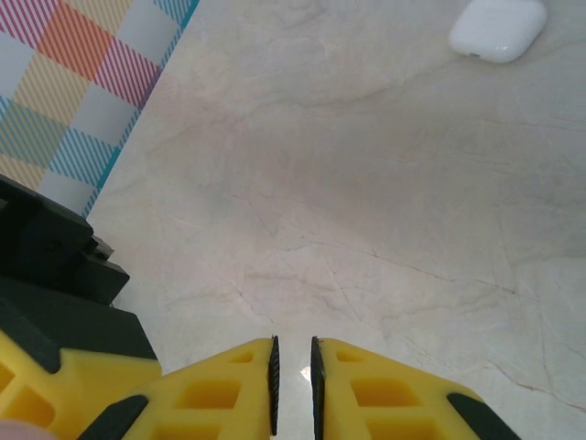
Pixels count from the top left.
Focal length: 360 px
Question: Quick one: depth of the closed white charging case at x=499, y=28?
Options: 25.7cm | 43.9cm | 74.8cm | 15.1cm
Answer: 25.7cm

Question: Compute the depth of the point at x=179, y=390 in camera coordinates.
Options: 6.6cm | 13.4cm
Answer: 6.6cm

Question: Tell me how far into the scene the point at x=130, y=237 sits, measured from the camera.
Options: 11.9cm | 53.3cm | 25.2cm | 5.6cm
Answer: 53.3cm

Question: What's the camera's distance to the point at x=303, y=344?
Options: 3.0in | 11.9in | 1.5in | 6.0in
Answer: 11.9in

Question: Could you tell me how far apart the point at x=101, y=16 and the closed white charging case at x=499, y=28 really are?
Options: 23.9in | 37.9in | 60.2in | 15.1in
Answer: 23.9in

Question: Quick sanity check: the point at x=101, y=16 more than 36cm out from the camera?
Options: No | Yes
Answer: Yes

